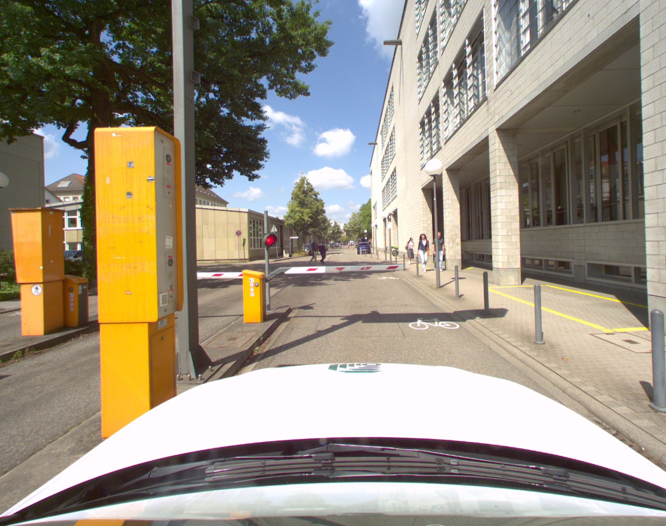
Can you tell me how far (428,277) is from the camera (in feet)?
41.5

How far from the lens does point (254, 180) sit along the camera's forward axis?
19.1m

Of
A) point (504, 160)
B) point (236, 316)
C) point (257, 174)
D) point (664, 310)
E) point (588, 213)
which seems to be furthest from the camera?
point (257, 174)

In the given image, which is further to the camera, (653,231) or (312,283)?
(312,283)

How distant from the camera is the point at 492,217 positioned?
32.3 feet

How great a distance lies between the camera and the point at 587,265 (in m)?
9.35

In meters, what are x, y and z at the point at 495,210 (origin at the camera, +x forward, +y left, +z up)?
(9.65, -5.06, 1.63)

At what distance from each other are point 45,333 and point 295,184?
138 ft

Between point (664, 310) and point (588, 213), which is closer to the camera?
point (664, 310)

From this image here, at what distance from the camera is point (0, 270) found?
1260cm

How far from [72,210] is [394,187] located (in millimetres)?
32243

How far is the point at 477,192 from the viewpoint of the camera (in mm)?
19821

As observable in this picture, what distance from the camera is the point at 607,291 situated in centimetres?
781

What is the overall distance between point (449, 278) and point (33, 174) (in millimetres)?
22660

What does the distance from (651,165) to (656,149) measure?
22cm

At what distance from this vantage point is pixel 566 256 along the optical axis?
402 inches

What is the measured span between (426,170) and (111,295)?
356 inches

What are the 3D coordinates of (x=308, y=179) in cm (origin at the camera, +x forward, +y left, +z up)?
(4623, 351, 1205)

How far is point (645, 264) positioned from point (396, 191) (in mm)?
29187

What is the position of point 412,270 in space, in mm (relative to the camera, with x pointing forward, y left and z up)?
(16215, -4065, -336)

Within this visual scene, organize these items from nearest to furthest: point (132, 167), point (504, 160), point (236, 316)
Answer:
1. point (132, 167)
2. point (236, 316)
3. point (504, 160)

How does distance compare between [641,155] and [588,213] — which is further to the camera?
[588,213]

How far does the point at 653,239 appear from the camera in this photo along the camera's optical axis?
446 centimetres
